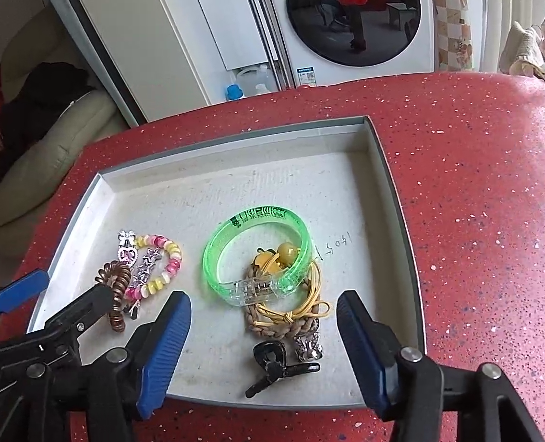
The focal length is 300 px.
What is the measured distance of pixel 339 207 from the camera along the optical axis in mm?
218

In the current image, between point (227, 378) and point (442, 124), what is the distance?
292 millimetres

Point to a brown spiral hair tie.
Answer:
[119, 288]

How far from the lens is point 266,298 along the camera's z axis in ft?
0.57

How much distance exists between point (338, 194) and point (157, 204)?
0.564 ft

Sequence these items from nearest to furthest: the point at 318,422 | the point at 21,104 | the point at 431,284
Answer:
the point at 318,422 → the point at 431,284 → the point at 21,104

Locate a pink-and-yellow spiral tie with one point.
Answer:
(164, 260)

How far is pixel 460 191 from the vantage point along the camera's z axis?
0.658 feet

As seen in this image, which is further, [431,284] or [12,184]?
[12,184]

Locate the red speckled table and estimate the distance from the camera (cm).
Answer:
(511,231), 16.8 cm

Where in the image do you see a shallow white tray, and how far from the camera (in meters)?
(366, 192), 0.220 meters

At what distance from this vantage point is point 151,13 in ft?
2.13

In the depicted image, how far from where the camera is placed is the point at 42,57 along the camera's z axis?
923mm

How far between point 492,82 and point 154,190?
1.441 ft

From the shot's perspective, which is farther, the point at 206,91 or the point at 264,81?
the point at 264,81

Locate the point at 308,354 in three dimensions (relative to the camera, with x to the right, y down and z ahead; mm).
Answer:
(21, 75, 154)

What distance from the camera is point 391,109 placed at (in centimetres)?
28.4

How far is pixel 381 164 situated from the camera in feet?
0.65

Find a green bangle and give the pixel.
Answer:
(222, 240)

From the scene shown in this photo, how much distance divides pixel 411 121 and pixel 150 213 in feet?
0.91

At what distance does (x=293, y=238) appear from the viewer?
0.691 feet

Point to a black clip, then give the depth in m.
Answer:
(274, 366), 0.144 m

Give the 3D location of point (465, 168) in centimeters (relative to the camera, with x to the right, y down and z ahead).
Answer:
(16.6, -4.5, 21.3)
